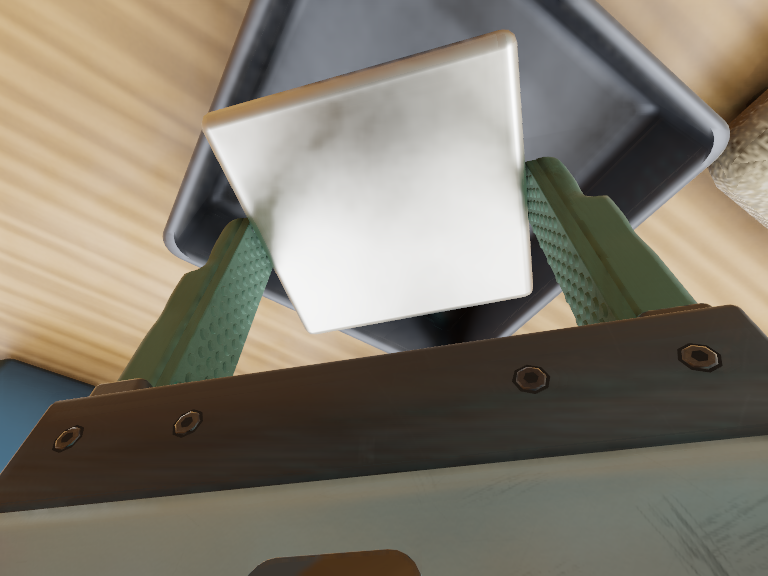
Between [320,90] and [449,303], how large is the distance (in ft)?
0.280

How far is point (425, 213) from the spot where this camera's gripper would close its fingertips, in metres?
0.015

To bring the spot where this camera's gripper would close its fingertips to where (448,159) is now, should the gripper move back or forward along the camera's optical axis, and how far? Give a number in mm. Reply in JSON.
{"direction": "back", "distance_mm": 21}

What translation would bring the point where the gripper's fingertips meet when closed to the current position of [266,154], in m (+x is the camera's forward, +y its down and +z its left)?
(-0.021, -0.014, 0.036)

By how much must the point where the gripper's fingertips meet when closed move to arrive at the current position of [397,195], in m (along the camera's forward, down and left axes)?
(-0.014, -0.004, -0.002)

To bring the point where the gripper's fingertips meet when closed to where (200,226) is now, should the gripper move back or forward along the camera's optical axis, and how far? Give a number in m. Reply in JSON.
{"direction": "forward", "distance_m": 0.051}

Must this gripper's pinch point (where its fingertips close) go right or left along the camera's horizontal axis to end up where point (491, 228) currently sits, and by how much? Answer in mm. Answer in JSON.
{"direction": "right", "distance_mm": 33}

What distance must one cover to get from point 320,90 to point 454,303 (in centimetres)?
8.6

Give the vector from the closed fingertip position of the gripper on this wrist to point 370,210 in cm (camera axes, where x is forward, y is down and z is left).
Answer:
(-1.0, 0.0, 0.6)

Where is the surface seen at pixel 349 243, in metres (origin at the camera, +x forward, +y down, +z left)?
(0.149, -0.015, 0.012)

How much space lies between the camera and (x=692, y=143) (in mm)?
164

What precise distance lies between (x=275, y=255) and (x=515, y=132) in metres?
0.086

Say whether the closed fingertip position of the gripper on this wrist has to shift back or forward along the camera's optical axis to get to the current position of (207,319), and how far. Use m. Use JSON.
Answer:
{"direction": "back", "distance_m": 0.038}

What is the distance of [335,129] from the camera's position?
0.409 ft

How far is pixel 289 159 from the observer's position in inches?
5.13

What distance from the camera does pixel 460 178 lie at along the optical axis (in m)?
0.133

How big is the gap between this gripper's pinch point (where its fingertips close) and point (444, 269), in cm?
2.7

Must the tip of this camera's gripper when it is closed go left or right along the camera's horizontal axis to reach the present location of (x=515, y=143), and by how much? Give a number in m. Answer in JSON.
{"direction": "right", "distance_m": 0.036}

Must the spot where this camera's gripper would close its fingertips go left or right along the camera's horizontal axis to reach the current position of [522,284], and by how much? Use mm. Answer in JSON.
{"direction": "right", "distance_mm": 48}

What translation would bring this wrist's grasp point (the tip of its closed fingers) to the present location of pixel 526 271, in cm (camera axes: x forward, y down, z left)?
(0.5, 1.9, -4.8)
